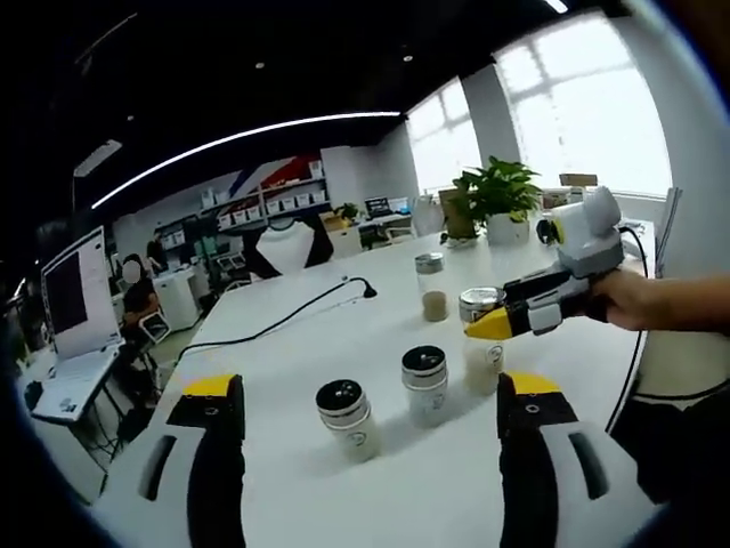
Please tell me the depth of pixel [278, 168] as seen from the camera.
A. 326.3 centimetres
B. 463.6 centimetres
B
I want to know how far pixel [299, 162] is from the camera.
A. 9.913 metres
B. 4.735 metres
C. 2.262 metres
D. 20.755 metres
B
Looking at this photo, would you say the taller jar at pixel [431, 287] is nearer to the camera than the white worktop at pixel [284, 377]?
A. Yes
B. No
B
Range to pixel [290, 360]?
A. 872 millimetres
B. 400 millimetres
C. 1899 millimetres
B
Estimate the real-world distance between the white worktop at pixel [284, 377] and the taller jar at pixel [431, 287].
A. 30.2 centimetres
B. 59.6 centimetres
A
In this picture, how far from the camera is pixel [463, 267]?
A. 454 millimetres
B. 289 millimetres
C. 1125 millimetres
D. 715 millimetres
D
